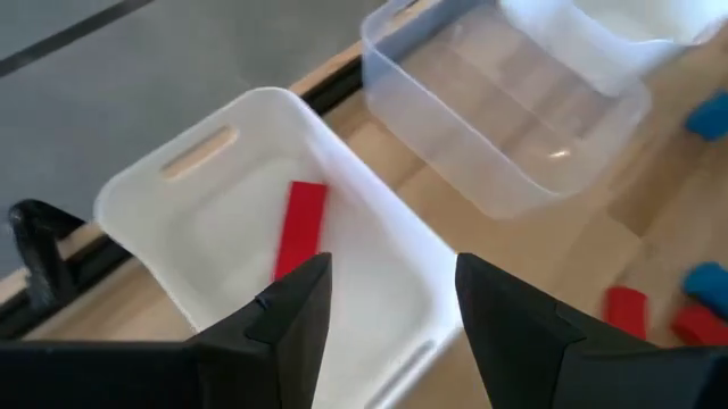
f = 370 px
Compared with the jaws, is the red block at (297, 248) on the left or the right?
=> Left
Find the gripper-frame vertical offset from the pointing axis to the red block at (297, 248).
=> Down: 67 mm
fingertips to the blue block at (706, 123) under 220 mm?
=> No
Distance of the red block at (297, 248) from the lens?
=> About 275 mm
